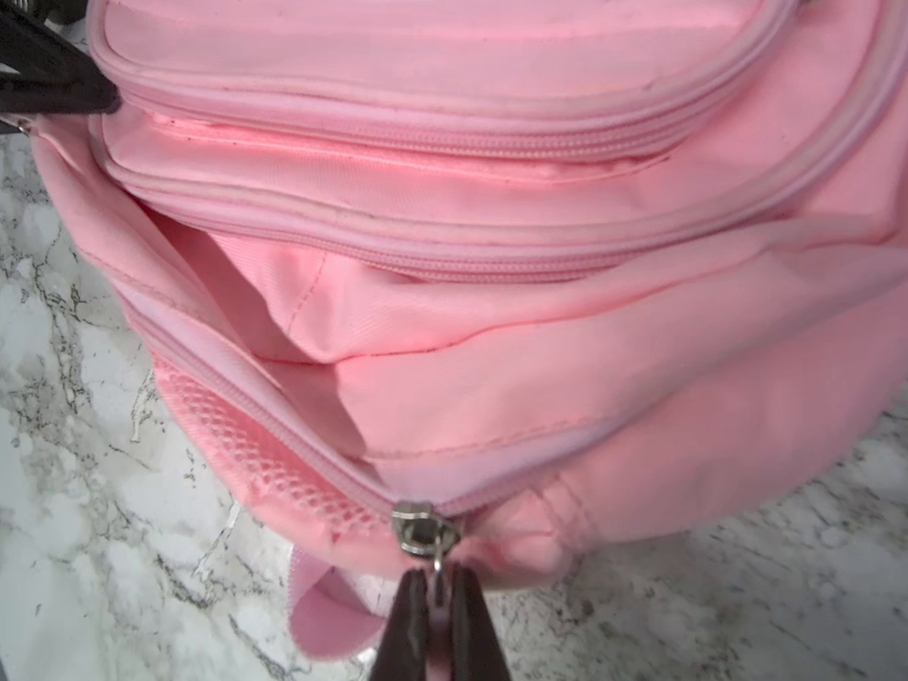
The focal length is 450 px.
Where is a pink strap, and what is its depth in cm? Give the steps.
Pixel: (332, 625)
Opposite edges: (289, 577), (358, 652)
Span in pixels = √((358 − 289)² + (652 − 577)²) = 102 px
True span ≈ 2.9 cm
Depth = focal length × true span ÷ span in pixels = 450 × 2.9 ÷ 102 = 12.8 cm
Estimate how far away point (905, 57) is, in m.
0.109
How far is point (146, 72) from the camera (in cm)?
14.2
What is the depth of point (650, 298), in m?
0.099
